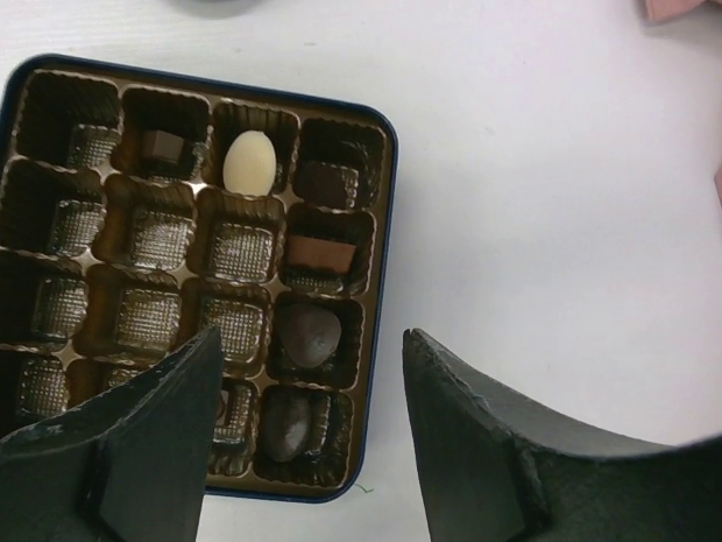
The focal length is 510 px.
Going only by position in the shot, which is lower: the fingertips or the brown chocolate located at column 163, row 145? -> the fingertips
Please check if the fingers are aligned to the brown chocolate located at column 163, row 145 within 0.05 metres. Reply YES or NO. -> NO
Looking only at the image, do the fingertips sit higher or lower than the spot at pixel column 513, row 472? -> higher
